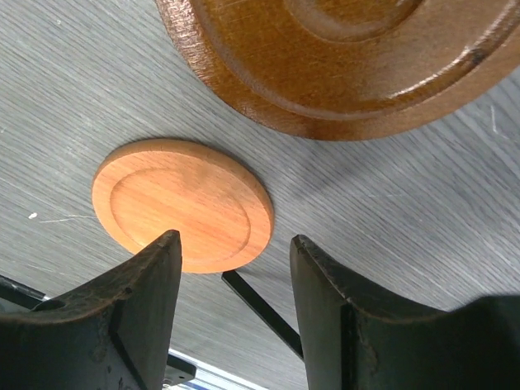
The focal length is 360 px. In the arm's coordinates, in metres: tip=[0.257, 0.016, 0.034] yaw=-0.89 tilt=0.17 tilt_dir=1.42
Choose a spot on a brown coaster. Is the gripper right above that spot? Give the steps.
Brown coaster: at (169, 185)
Going straight down, the gripper lands at: (239, 208)
Error right in the image ≈ -0.031 m
Error up in the image ≈ 0.009 m
Image right, in the arm's axes = (cos(yaw), sin(yaw)) = (cos(-0.89), sin(-0.89)) = (0.629, -0.777)
Image up, in the arm's axes = (-sin(yaw), cos(yaw)) = (0.777, 0.629)
Move = error right · image right + error up · image up = -0.031 · (0.629, -0.777) + 0.009 · (0.777, 0.629) = (-0.013, 0.030) m
Target = tip + move = (0.257, 0.016) + (-0.013, 0.030) = (0.244, 0.046) m
Length of the move = √((-0.013)² + 0.030²) = 0.033 m
Lined up (within 0.02 m)? 0.033 ≥ 0.02, so no
